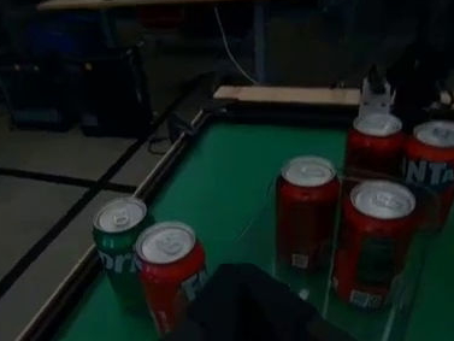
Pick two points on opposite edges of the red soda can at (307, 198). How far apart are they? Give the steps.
Physical span ~ 12.6 cm
Endpoints: (307, 157), (307, 269)
Span in pixels = 269 - 157 = 112 px
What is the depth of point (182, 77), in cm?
334.5
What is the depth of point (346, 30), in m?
3.451
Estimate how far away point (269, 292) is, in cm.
8.5
